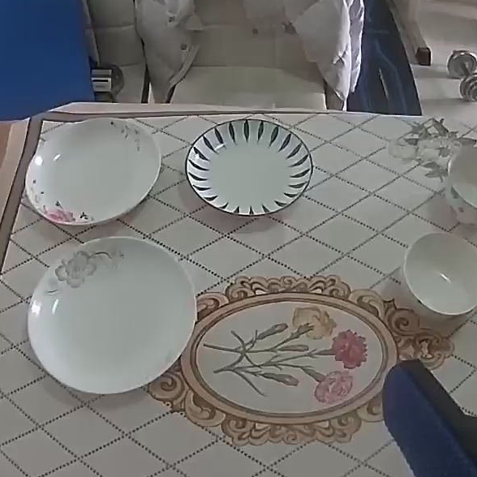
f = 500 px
From this view, does the striped plate @ (250, 167) appear wider than 40 centimeters? Write 1 for yes and 0 for no.

0

To bring the white bowl @ (445, 271) to the pink-flower plate @ (92, 171), is the motion to the right or to the left in the image?

left

hey, quick one: which side does the big white plate @ (110, 313) need to scoot toward to be centred horizontally in the picture?

right

